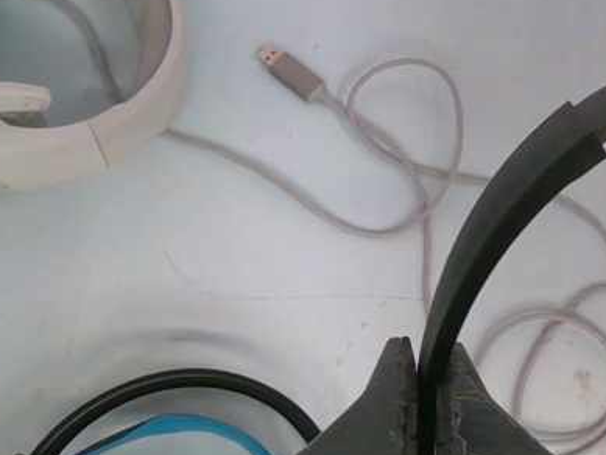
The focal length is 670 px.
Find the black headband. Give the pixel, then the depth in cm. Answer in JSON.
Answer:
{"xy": [525, 167], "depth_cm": 9.9}

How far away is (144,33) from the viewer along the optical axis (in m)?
0.436

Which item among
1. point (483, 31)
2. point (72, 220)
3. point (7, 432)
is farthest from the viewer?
point (483, 31)

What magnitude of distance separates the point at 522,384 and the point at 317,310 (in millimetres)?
138

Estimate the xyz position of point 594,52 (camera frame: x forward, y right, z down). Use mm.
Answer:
(466, 211, -129)

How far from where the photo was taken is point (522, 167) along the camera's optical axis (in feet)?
0.329

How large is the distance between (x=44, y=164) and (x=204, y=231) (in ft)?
0.311

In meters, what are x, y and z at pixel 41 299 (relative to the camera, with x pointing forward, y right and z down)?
(0.430, -0.150, 0.044)

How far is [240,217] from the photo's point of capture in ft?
1.445

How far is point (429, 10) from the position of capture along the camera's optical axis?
18.82 inches

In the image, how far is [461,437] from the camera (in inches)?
3.45

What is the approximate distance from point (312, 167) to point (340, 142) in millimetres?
25

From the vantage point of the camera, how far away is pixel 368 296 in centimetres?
42.2

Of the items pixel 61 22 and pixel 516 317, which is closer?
pixel 516 317

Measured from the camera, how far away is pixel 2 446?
0.407m

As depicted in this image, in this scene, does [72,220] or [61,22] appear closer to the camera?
[72,220]

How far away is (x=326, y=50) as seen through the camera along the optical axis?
0.471 metres

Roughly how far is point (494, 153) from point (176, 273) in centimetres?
22.0
